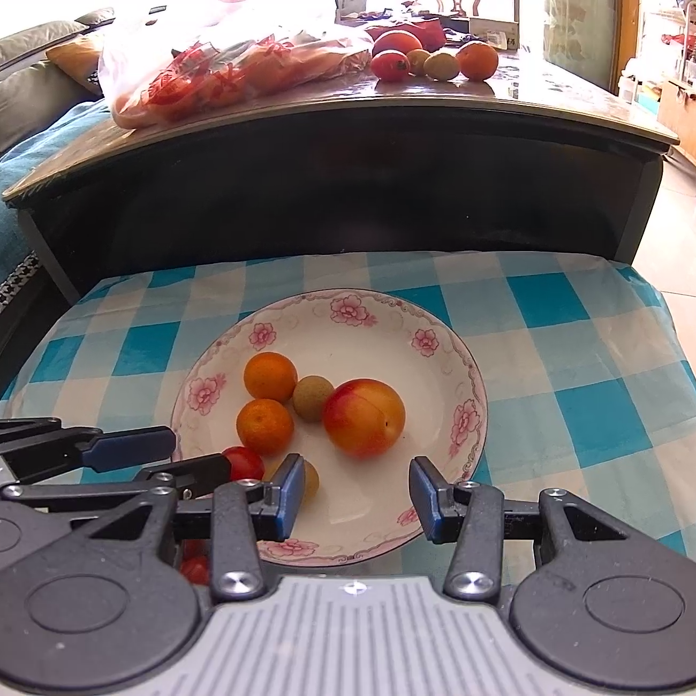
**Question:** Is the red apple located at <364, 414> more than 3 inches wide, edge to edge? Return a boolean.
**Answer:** false

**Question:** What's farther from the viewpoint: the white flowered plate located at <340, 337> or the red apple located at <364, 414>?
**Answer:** the white flowered plate

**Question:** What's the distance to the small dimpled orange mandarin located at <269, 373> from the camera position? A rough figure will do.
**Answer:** 9 inches

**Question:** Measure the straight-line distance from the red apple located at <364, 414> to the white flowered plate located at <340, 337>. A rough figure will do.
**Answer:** 3 inches

